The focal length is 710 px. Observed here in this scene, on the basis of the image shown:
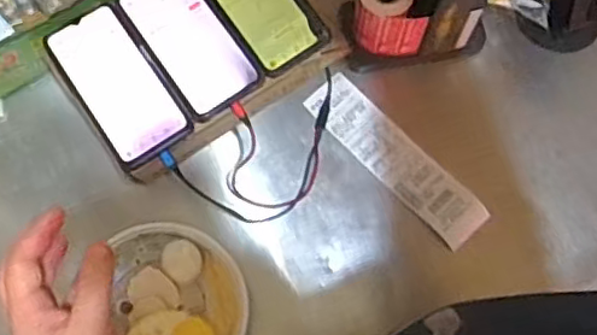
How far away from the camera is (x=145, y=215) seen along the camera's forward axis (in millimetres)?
729

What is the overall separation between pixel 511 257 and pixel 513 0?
0.831ft

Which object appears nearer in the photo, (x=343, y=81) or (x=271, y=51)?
(x=271, y=51)

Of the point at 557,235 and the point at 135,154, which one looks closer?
the point at 135,154

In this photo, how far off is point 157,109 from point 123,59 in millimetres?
60

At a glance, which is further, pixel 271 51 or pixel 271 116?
pixel 271 116

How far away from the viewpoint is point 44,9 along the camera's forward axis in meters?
0.740

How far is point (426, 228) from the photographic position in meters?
0.699

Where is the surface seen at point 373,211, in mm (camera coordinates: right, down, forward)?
(74, 44, 704)

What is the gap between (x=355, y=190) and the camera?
2.329 feet

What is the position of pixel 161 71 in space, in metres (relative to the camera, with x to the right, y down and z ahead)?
(-0.127, -0.089, 0.649)

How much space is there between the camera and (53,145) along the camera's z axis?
0.725 metres

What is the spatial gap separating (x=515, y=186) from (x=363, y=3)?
246 millimetres

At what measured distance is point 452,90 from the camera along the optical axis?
757 millimetres

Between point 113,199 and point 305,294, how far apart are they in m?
0.221

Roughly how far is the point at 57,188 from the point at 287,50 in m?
0.278

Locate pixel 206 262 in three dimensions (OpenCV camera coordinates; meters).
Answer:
(-0.084, 0.087, 0.649)

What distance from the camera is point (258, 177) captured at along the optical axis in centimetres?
72.2

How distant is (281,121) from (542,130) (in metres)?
0.270

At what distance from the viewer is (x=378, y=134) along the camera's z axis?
72.8 centimetres

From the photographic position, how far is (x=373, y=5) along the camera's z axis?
668 millimetres
